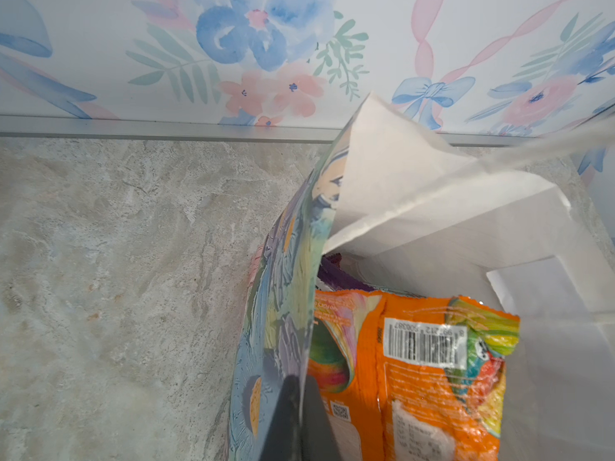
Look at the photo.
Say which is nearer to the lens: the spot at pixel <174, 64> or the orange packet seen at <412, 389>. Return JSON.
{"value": "orange packet seen at <412, 389>"}

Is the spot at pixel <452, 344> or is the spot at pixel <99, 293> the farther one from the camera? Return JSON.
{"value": "spot at pixel <99, 293>"}

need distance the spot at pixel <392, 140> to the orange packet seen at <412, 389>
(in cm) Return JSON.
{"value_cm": 10.4}

